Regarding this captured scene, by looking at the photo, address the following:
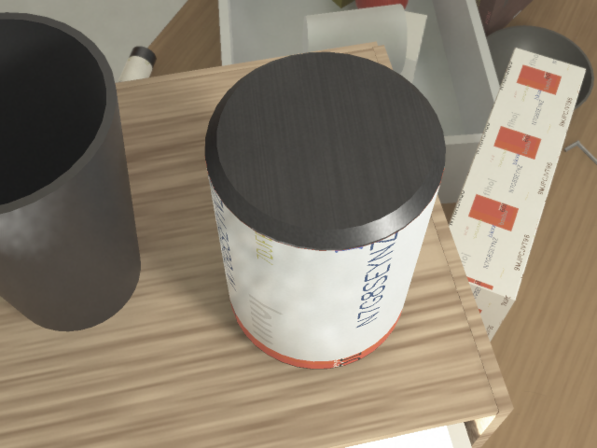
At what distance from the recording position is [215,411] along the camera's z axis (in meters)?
0.302

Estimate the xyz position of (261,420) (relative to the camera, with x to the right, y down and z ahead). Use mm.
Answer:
(-14, 77, 300)

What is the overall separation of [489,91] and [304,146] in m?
0.656

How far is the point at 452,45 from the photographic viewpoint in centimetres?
97.6

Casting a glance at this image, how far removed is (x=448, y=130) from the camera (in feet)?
3.128

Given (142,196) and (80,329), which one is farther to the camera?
(142,196)

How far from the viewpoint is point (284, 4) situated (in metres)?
1.060

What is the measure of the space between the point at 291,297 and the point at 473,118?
70.8cm

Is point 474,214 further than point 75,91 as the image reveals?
Yes

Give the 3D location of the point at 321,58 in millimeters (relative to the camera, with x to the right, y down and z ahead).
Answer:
(7, -53, 248)

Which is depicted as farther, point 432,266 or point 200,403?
point 432,266

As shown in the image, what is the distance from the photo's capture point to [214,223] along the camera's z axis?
0.344m

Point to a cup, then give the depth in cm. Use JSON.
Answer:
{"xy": [84, 211], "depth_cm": 24.1}

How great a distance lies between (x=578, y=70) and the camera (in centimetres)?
59.6

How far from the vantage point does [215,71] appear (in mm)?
388

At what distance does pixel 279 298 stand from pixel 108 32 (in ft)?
6.914

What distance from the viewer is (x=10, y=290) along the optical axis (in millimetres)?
272

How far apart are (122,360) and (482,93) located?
65.2 cm
